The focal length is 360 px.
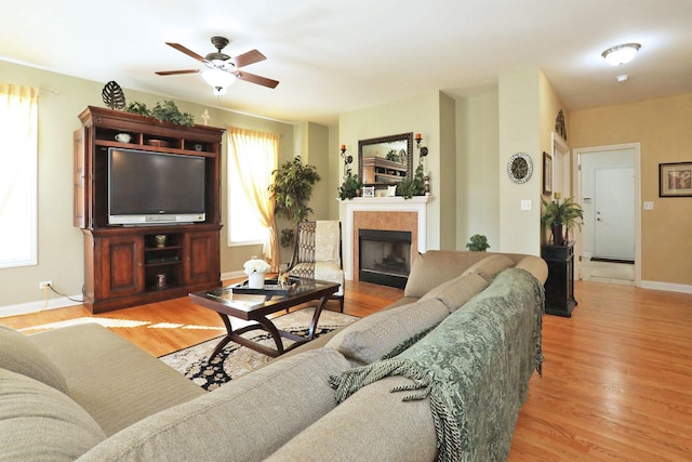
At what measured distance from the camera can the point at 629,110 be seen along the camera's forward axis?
17.2 feet

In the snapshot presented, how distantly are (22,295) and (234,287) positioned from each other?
2.78m

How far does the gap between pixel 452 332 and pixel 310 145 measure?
233 inches

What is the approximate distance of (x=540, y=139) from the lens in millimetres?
3977

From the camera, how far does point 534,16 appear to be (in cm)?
292

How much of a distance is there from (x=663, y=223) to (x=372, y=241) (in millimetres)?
4088

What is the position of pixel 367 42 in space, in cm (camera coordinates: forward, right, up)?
(341, 20, 177)

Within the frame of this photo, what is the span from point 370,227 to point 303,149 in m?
2.16

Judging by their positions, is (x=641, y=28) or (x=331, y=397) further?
(x=641, y=28)

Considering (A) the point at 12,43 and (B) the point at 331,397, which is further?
(A) the point at 12,43

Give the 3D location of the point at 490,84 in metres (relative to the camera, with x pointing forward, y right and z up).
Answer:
(4.55, 1.81, 1.83)

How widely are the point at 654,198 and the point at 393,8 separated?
4794 mm

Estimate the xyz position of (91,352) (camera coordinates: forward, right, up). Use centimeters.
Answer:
(168, -118, -56)

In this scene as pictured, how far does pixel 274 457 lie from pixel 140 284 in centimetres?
435

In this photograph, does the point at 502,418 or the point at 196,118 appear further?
the point at 196,118

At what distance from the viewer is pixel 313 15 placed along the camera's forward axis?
9.64 ft

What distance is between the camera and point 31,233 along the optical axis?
3963 mm

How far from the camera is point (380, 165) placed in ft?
17.8

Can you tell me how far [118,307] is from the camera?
4.06 metres

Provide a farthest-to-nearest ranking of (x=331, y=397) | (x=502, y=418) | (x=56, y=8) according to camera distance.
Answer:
(x=56, y=8), (x=502, y=418), (x=331, y=397)

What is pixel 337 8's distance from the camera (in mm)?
2826

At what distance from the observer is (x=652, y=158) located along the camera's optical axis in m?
5.11

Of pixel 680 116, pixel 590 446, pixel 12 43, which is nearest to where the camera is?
pixel 590 446
